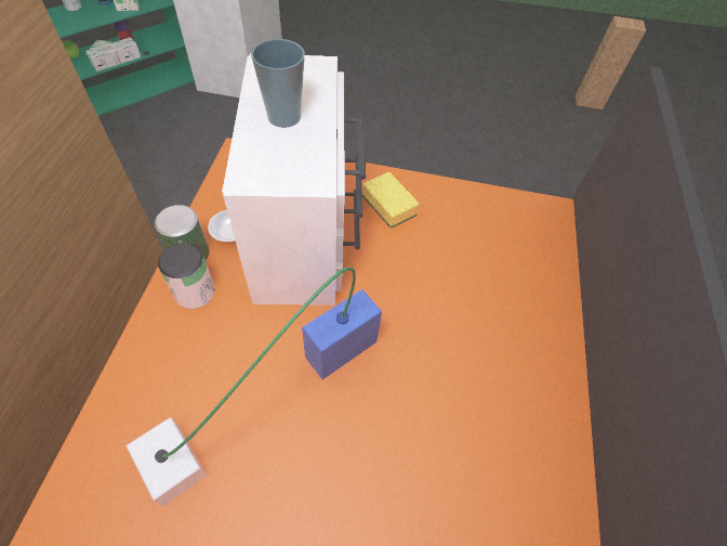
Along the camera's viewing axis, the sponge seen at x=390, y=199 is 101.8 centimetres out.
Checking pixel x=307, y=274 against the cup seen at x=280, y=81, the farther from the camera turns out to be pixel x=307, y=274.
Measured from the camera, the can seen at x=181, y=228 is 85.6 centimetres away.
Relative to the camera, pixel x=631, y=216 sits at a depth of 80.5 centimetres.
The range from the camera to pixel x=243, y=120 is 74.9 centimetres.
In this image, the depth of pixel x=578, y=237 is roughly 102.7 centimetres.
From where the picture was taken, pixel x=207, y=245 is about 94.4 centimetres away.
